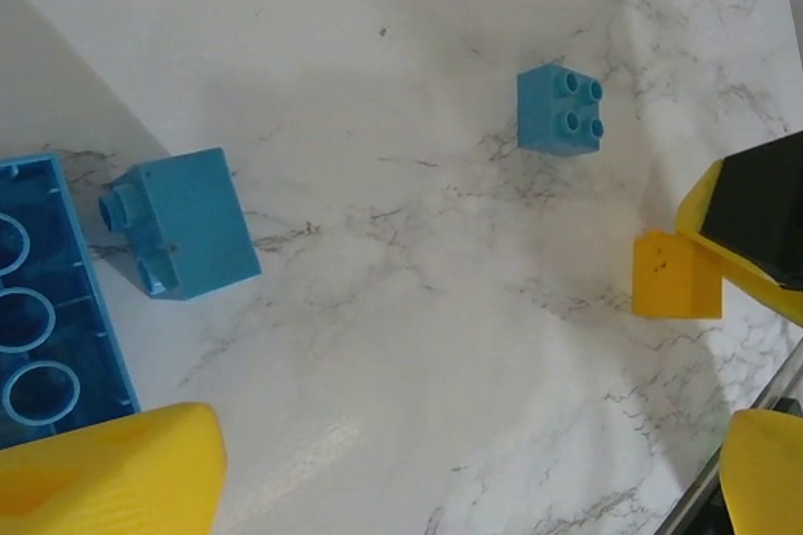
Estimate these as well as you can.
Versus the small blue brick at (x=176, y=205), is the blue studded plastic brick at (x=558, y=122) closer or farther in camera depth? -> farther
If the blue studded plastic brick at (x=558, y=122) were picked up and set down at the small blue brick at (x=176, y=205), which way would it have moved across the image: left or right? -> left
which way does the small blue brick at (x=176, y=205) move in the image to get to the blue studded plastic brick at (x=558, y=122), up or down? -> up
